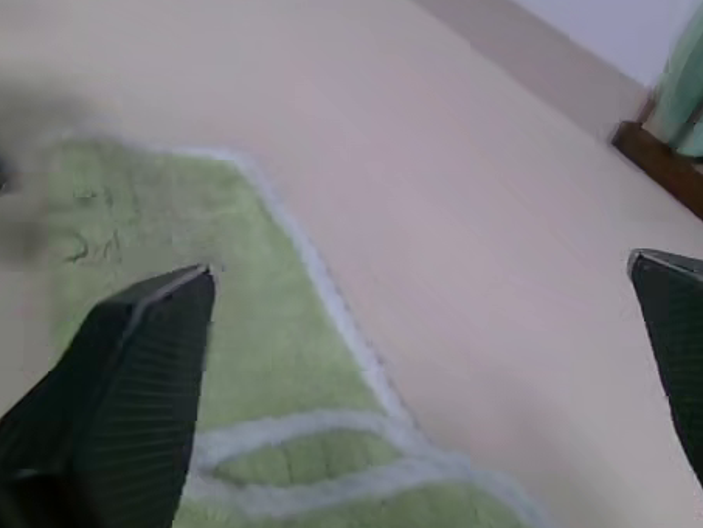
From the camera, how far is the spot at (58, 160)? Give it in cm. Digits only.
29
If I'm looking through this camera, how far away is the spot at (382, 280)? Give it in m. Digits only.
0.28
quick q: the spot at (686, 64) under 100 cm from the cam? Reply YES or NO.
YES
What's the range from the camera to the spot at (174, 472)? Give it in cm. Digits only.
8
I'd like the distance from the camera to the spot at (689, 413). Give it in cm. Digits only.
8
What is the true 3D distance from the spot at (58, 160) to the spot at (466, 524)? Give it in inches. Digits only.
9
